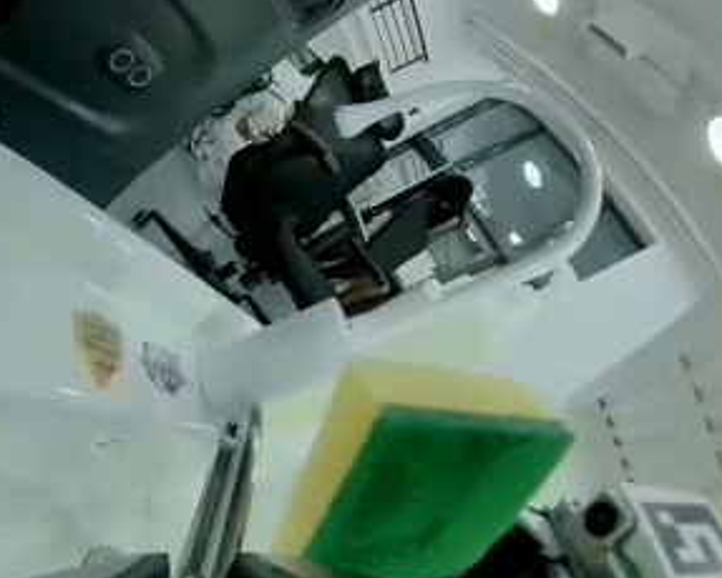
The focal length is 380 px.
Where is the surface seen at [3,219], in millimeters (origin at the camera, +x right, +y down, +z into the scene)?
(-156, -42, 123)

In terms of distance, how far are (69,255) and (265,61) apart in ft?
0.97

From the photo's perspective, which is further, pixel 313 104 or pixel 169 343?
pixel 313 104

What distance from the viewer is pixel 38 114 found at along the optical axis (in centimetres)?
22.7

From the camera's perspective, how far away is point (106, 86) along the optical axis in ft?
0.84

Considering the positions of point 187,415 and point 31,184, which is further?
point 187,415

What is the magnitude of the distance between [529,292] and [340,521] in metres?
0.31

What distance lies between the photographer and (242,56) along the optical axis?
333 mm

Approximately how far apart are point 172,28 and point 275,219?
840mm

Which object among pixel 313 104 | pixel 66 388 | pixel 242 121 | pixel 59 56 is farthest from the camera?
pixel 242 121

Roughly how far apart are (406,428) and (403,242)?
1699 millimetres

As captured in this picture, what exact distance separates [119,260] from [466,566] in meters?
0.23

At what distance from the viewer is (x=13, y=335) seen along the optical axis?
11.5 centimetres

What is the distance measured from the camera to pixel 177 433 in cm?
21.8

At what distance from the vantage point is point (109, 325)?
18.1cm

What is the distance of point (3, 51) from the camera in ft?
0.56

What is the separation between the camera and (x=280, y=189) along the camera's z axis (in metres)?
1.21

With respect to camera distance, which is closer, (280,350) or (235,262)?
(280,350)

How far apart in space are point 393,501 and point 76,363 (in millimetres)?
157

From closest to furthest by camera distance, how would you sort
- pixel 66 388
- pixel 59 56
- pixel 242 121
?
pixel 66 388
pixel 59 56
pixel 242 121

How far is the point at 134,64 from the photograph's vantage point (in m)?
0.26

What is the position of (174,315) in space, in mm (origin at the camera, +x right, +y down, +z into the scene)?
(-129, 16, 247)

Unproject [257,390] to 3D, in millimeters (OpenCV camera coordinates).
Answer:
(-70, 72, 257)
